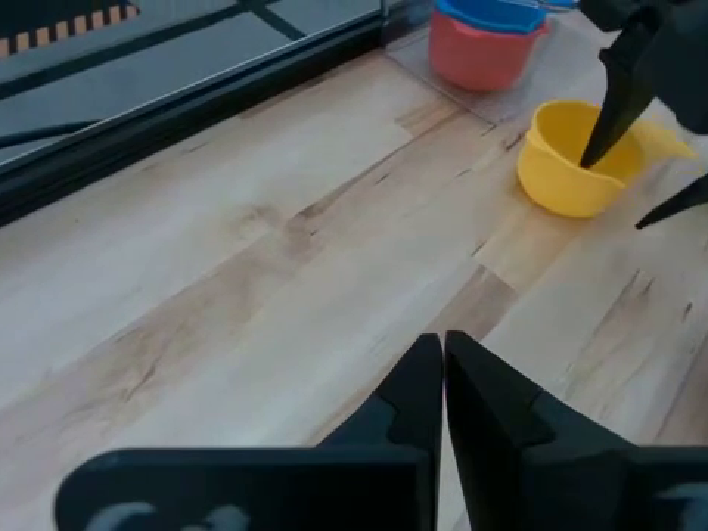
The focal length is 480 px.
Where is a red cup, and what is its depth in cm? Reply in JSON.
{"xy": [478, 58], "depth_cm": 35.0}
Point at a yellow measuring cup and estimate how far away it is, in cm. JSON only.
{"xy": [574, 191], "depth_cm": 29.5}
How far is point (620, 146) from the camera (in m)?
0.32
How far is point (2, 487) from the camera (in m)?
0.19
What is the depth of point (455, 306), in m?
0.27
